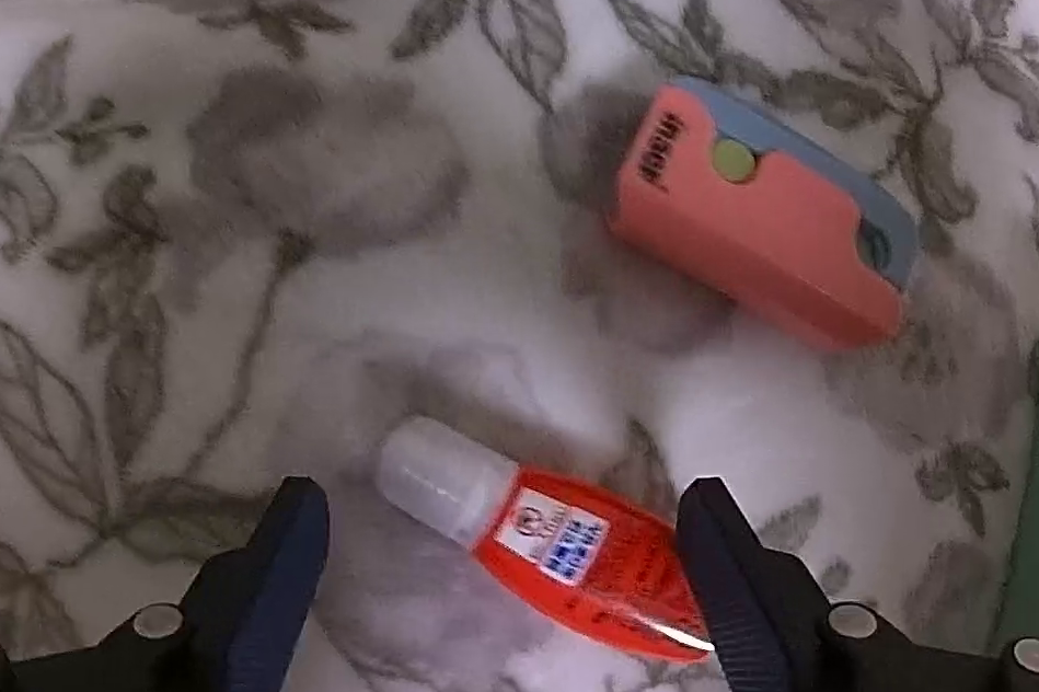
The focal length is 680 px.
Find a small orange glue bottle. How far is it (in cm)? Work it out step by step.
Pixel: (569, 546)
Edge pixels: (520, 597), (581, 480)
Size in pixels = sqrt((581 - 520)^2 + (597 - 480)^2) = 132 px
Physical size: about 2.5 cm
Distance from the camera = focal length * physical size / size in pixels = 680 * 2.5 / 132 = 12.9 cm
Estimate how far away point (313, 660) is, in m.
0.13
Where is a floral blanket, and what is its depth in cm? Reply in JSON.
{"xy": [157, 87], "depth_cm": 14.7}
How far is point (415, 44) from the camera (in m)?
0.15
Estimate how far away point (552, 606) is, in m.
0.12
